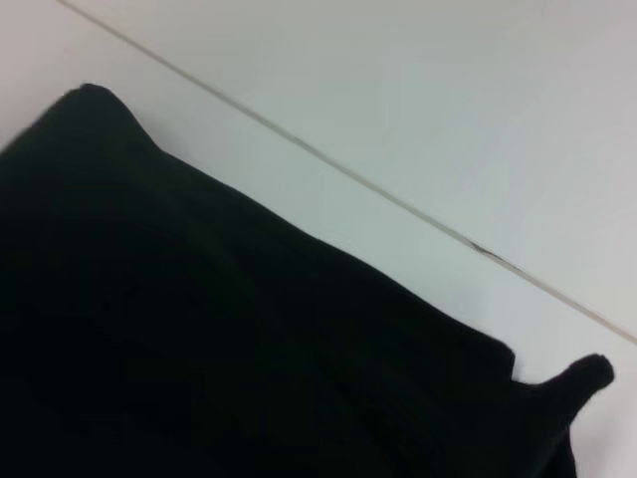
Prompt: Find the shirt and give the pixel.
Response: (198, 339)

Prompt: What's the depth to the spot at pixel (227, 283), in cm?
Response: 26.2 cm

